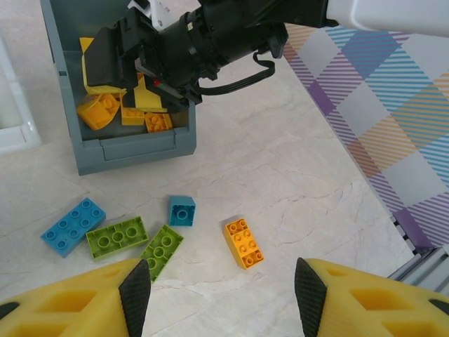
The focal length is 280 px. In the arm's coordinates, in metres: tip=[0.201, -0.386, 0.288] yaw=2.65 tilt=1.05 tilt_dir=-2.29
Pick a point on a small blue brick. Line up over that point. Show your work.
Small blue brick: at (182, 210)
Where the gripper would land: (135, 318)
Gap right in the image: about 0.038 m
Gap up in the image: about 0.124 m
Image right, in the arm's axes = (cos(yaw), sin(yaw)) = (cos(2.65), sin(2.65)) = (-0.882, 0.472)
Image up, in the arm's axes = (-sin(yaw), cos(yaw)) = (-0.472, -0.882)
Move = gap right * image right + gap up * image up = 0.038 * (-0.882, 0.472) + 0.124 * (-0.472, -0.882) = (-0.092, -0.091) m
Goal = tip + move = (0.201, -0.386) + (-0.092, -0.091) = (0.109, -0.477) m
Length of the move = sqrt((-0.092)^2 + (-0.091)^2) = 0.129 m
Already lined up (within 0.02 m)? 0.129 >= 0.02, so no
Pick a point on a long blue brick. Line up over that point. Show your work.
Long blue brick: at (72, 226)
Where the gripper would land: (135, 318)
Gap right in the image: about -0.084 m
Gap up in the image: about 0.090 m
Image right, in the arm's axes = (cos(yaw), sin(yaw)) = (cos(2.65), sin(2.65)) = (-0.882, 0.472)
Image up, in the arm's axes = (-sin(yaw), cos(yaw)) = (-0.472, -0.882)
Move = gap right * image right + gap up * image up = -0.084 * (-0.882, 0.472) + 0.090 * (-0.472, -0.882) = (0.032, -0.119) m
Goal = tip + move = (0.201, -0.386) + (0.032, -0.119) = (0.233, -0.505) m
Length of the move = sqrt(0.032^2 + (-0.119)^2) = 0.123 m
Already lined up (within 0.02 m)? 0.123 >= 0.02, so no
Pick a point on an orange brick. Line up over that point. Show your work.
Orange brick: at (244, 243)
Where the gripper would land: (135, 318)
Gap right in the image: about 0.129 m
Gap up in the image: about 0.090 m
Image right, in the arm's axes = (cos(yaw), sin(yaw)) = (cos(2.65), sin(2.65)) = (-0.882, 0.472)
Image up, in the arm's axes = (-sin(yaw), cos(yaw)) = (-0.472, -0.882)
Move = gap right * image right + gap up * image up = 0.129 * (-0.882, 0.472) + 0.090 * (-0.472, -0.882) = (-0.156, -0.018) m
Goal = tip + move = (0.201, -0.386) + (-0.156, -0.018) = (0.045, -0.404) m
Length of the move = sqrt((-0.156)^2 + (-0.018)^2) = 0.157 m
Already lined up (within 0.02 m)? 0.157 >= 0.02, so no
